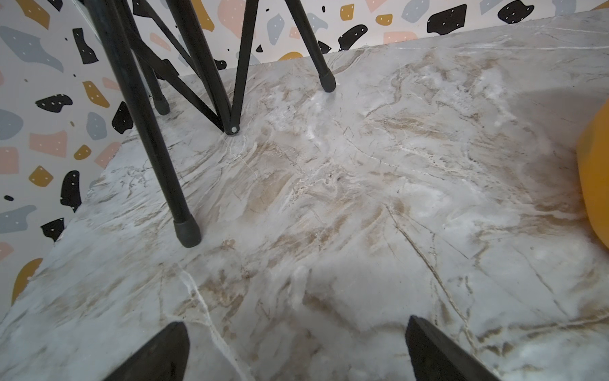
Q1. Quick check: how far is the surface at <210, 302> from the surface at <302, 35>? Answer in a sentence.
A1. As the crow flies, the surface at <210, 302> to the surface at <302, 35> is 26.3 cm.

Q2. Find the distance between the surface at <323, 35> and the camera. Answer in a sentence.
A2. The depth of the surface at <323, 35> is 39.6 cm.

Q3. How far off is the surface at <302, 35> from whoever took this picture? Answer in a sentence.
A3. The distance between the lens and the surface at <302, 35> is 25.8 cm.

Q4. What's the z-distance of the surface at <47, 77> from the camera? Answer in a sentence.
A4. The estimated depth of the surface at <47, 77> from the camera is 28.0 cm.

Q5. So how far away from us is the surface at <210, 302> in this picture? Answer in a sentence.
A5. The distance from the camera to the surface at <210, 302> is 16.7 cm.

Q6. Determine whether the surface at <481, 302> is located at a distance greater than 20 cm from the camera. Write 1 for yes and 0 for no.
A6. 0

